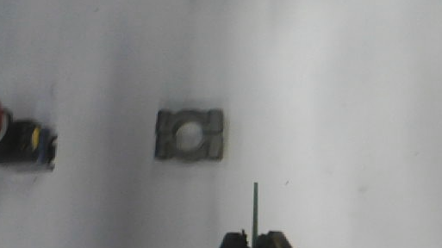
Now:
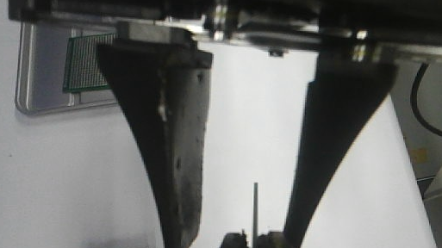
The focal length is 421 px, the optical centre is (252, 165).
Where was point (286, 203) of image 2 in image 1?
[364, 85]
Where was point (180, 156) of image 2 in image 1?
moved
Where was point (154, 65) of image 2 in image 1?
moved
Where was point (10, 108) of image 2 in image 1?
out of view
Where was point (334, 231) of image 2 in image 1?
[411, 116]
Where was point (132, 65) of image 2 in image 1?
moved
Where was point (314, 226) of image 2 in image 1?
[390, 110]
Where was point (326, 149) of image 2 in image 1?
moved
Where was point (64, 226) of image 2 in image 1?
[143, 83]
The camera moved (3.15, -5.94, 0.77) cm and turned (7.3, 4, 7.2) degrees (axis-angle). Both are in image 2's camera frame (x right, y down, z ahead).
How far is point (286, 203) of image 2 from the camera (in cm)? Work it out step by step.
Same point in image 1: (364, 85)
Lens distortion: small
With the camera's turn undone = (364, 85) rotated by (-7.3, -4, -7.2) degrees = (324, 129)
Parallax in y = 129 - 203 = -74 px
Pixels from centre = 129 - 165 = -36 px
Depth = (focal length × move down - pixels from centre × move ahead) / parallax = (421 × (-5.94) - (-36) × 0.77) / (-74) = (-2500.74 - (-27.72)) / (-74) = -2473.02 / (-74) = 33.4 cm
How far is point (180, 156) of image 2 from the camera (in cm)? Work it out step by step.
Same point in image 1: it moved, so can't triangulate
Depth ≈ 13.1 cm
